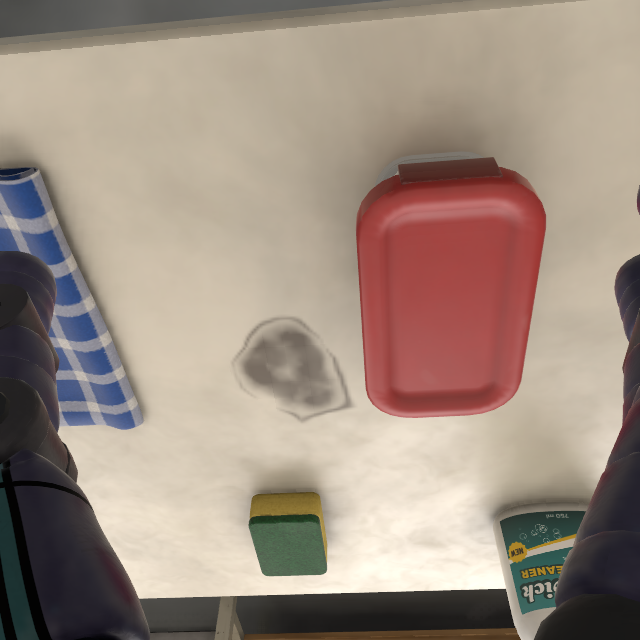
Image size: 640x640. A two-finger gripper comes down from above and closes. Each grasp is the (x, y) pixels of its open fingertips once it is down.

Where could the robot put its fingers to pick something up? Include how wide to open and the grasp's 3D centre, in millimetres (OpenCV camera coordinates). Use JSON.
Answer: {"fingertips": [[247, 528], [335, 525]], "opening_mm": 86, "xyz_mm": [-28, 201, 595]}

